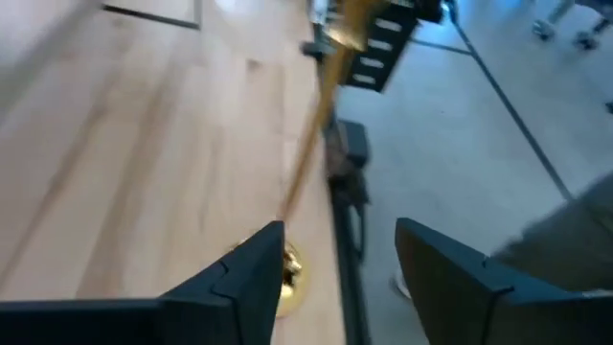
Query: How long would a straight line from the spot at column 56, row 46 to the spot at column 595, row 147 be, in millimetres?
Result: 2963
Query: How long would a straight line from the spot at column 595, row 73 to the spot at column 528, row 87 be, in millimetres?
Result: 1126
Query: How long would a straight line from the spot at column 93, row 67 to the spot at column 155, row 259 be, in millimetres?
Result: 240
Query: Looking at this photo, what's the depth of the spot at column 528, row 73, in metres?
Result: 2.657
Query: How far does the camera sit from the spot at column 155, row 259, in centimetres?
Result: 23.2
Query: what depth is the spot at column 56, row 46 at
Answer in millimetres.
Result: 343
